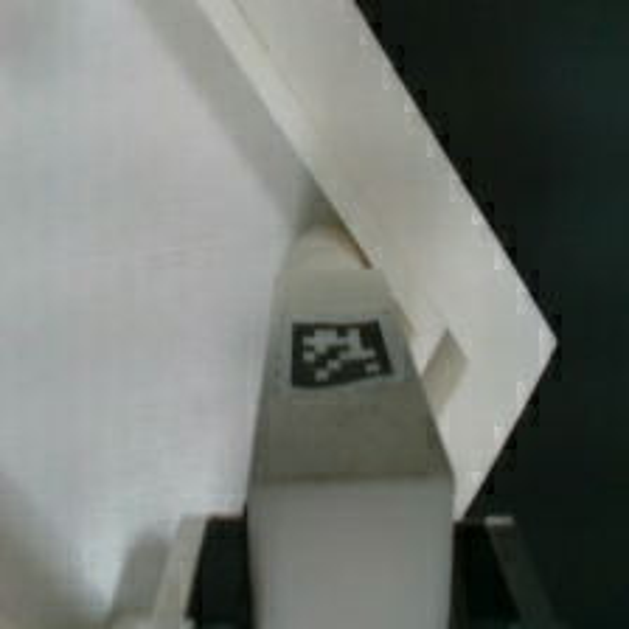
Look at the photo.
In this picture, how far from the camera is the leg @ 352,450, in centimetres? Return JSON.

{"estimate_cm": 6.3}

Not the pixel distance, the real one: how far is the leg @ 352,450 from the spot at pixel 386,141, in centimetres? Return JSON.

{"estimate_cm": 7.1}

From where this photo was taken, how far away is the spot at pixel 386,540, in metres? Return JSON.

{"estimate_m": 0.061}

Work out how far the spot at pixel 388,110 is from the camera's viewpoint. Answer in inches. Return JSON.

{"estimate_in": 4.7}

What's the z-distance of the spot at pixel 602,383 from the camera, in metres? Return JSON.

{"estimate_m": 0.168}

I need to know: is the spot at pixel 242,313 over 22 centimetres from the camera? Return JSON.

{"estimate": false}

